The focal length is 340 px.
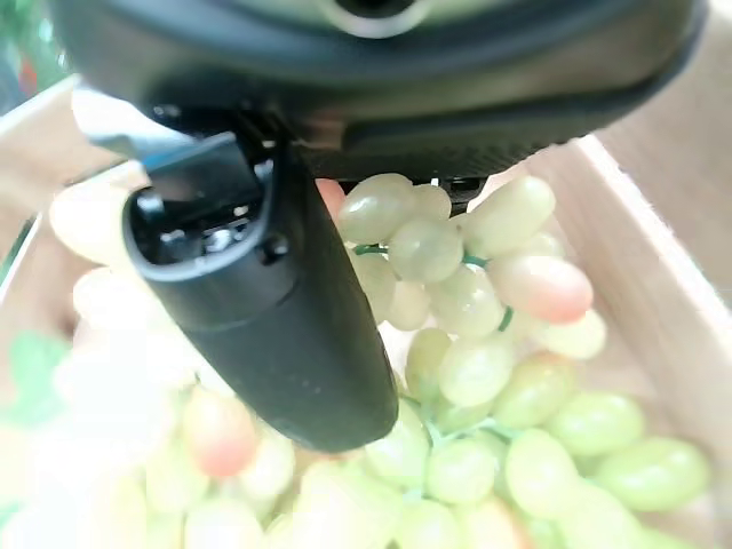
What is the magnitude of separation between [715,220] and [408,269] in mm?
128

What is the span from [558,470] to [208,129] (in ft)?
0.411

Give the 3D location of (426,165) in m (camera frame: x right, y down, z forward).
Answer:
(0.013, -0.026, 0.077)

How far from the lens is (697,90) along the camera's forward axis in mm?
124

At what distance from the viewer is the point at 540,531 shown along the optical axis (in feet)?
0.333

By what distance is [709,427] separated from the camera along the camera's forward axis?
133 mm

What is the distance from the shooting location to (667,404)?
0.151 meters

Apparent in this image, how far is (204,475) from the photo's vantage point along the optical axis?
0.096 metres

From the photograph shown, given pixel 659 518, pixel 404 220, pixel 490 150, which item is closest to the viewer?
pixel 490 150

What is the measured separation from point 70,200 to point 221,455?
0.076 m

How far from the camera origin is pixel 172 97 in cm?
4.8

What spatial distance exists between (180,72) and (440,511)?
0.119 meters

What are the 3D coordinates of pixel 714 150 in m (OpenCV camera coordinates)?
(0.127, -0.049, 0.125)

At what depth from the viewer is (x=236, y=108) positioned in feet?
0.165

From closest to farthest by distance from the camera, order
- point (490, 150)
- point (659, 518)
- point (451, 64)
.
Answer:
point (451, 64) → point (490, 150) → point (659, 518)

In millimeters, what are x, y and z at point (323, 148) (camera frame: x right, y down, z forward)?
(-8, -25, 63)

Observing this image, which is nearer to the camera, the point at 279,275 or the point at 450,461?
the point at 279,275

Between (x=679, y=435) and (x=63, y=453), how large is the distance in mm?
223

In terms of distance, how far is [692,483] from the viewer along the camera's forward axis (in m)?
0.104

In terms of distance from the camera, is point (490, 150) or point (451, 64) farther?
point (490, 150)

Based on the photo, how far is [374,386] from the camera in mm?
83

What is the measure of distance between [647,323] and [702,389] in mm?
31

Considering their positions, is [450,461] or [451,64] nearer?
[451,64]
